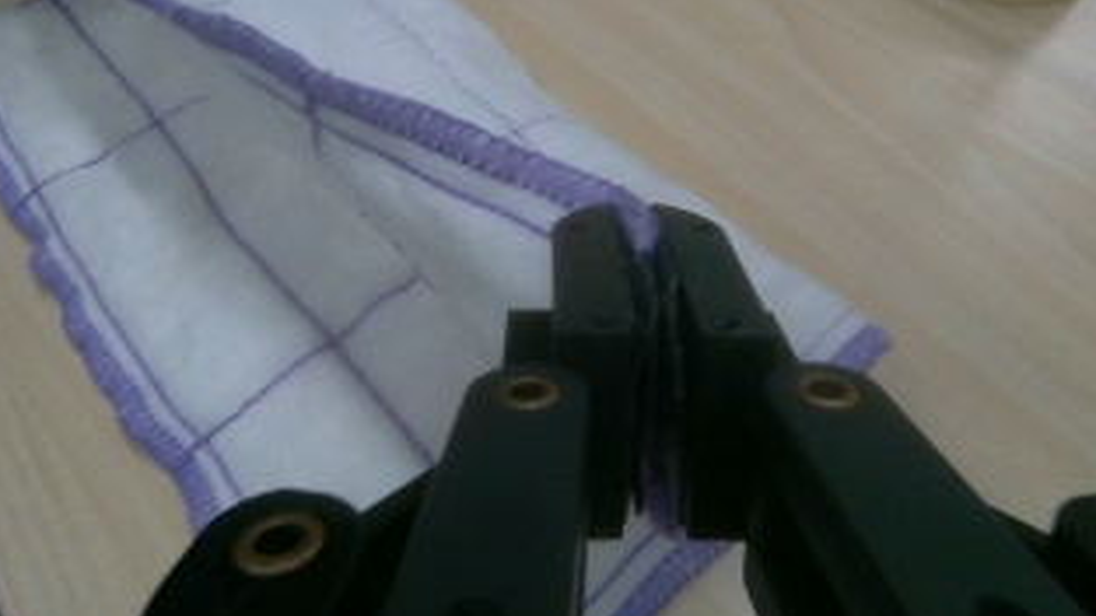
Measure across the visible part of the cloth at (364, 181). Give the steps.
Physical span: about 14.3 cm
Edges: (147, 448), (486, 34)
Span in pixels = sqrt((486 - 147)^2 + (448 - 34)^2) = 535 px
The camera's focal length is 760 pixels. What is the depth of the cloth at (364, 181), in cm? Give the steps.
Depth = focal length * physical span / span in pixels = 760 * 14.3 / 535 = 20.3 cm
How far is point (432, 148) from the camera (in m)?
0.149
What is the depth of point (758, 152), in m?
0.215
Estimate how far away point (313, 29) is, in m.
0.218
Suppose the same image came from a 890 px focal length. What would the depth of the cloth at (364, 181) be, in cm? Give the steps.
Depth = focal length * physical span / span in pixels = 890 * 14.3 / 535 = 23.8 cm
